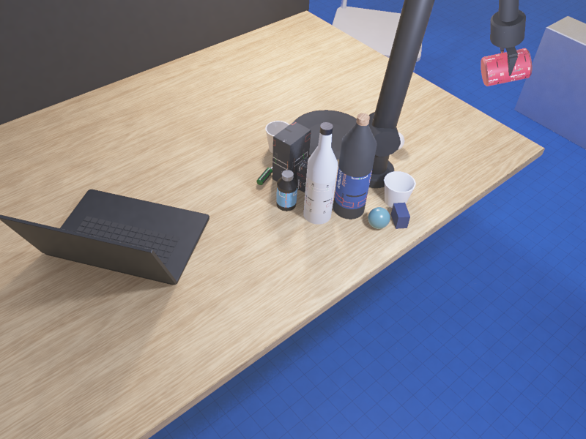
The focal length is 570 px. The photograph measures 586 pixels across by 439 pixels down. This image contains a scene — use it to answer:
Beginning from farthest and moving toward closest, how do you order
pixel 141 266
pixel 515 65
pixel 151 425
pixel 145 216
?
pixel 145 216
pixel 515 65
pixel 141 266
pixel 151 425

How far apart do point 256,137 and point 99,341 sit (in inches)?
31.86

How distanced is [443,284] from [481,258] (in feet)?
0.766

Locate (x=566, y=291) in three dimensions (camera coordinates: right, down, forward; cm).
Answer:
(109.9, 29.0, 230.8)

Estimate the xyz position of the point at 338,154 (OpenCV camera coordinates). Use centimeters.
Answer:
(13.7, -19.6, 174.1)

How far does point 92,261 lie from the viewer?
138.4 cm

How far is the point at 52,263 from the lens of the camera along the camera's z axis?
55.99 inches

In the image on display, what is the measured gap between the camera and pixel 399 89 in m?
1.445

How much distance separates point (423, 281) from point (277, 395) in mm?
766

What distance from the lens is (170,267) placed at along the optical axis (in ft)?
4.642

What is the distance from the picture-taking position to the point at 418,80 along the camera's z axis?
2.067 m

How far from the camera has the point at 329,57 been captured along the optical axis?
84.55 inches

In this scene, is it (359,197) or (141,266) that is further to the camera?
(359,197)

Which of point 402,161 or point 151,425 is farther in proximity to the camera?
point 402,161

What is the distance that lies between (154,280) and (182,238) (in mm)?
140

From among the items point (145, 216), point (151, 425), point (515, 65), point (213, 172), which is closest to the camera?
point (151, 425)

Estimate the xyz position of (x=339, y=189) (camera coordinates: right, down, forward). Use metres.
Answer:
(0.123, -0.080, 1.516)

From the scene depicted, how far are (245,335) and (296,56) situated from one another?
1214 millimetres

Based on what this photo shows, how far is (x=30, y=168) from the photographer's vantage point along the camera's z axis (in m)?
1.657

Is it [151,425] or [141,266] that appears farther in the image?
[141,266]

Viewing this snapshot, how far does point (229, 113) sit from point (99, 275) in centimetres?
72.8

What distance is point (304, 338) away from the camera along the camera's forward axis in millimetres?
2106

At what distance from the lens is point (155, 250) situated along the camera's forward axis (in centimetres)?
144.9
